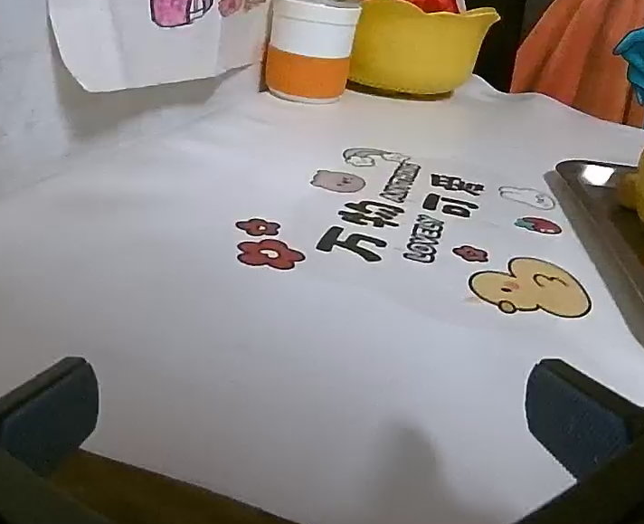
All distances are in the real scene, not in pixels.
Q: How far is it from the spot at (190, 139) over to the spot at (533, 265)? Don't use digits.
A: Twenty-four centimetres
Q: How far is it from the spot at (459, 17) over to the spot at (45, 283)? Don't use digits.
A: Fifty centimetres
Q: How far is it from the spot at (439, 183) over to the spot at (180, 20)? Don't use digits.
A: Twenty-one centimetres
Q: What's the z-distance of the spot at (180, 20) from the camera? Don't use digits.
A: Forty-three centimetres
